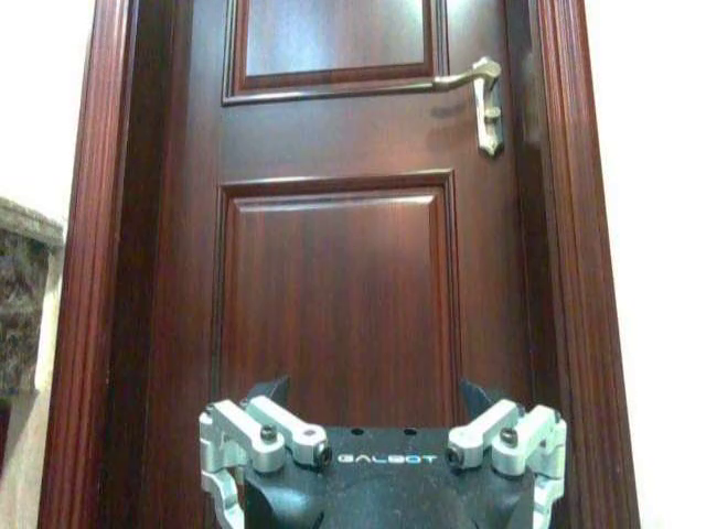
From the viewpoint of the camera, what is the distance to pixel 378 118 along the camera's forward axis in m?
0.67

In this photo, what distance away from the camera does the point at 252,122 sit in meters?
0.69

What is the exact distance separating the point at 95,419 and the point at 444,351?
545 mm

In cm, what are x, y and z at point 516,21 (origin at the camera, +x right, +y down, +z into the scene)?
(27.8, -33.0, 63.3)

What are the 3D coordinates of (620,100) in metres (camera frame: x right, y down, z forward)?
(0.394, -0.190, 0.538)

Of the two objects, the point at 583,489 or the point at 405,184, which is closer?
the point at 583,489

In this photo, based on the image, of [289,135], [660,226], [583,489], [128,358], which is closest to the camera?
[583,489]

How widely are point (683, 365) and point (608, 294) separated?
12.3 cm

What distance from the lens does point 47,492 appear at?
49.3cm

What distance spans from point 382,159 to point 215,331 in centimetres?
38.3

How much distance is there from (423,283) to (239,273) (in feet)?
1.08

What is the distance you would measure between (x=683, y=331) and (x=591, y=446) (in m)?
0.18

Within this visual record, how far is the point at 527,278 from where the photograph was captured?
0.59 m

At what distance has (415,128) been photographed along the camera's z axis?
66.1 centimetres

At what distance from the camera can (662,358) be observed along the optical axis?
18.88 inches

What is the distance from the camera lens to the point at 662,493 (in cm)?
45.5

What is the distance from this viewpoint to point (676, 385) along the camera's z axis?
47.3 cm

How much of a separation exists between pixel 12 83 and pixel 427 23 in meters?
0.75

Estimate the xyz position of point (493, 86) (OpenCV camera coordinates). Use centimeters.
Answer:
(23.9, -24.5, 64.0)

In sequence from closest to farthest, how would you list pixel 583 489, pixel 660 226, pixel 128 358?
pixel 583 489
pixel 660 226
pixel 128 358

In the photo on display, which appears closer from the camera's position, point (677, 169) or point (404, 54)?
point (677, 169)

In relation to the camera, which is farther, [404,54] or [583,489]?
[404,54]

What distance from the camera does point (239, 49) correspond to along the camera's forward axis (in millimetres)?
715
